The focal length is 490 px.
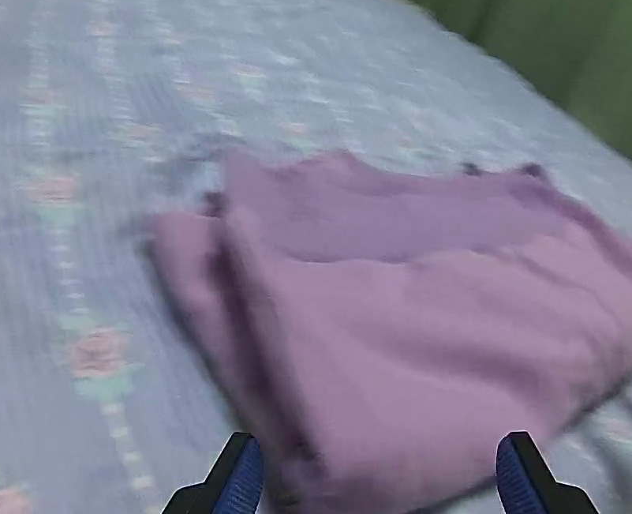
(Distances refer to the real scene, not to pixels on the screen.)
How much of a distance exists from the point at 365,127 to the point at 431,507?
10.55 inches

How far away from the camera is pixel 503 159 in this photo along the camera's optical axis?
0.429 m

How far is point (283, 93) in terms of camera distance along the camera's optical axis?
1.111 feet

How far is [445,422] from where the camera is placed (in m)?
0.151

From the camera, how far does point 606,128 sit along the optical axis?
55.29 inches

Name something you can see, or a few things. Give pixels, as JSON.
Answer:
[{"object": "purple garment", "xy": [426, 319]}]

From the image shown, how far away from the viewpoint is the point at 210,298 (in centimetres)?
17.4

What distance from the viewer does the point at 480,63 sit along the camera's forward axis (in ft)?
2.615

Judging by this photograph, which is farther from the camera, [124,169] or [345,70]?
[345,70]

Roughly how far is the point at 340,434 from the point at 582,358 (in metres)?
0.138

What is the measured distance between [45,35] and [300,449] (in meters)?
0.346

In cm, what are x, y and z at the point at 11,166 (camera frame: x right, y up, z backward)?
(-14.2, 4.6, -19.1)

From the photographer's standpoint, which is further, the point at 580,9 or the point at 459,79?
the point at 580,9

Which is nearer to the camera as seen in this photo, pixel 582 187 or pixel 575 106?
pixel 582 187

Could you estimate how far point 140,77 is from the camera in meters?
0.287

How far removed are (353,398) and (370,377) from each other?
12 millimetres

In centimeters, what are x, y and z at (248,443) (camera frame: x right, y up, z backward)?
(-1.7, -4.3, -10.7)

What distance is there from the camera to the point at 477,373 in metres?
0.175
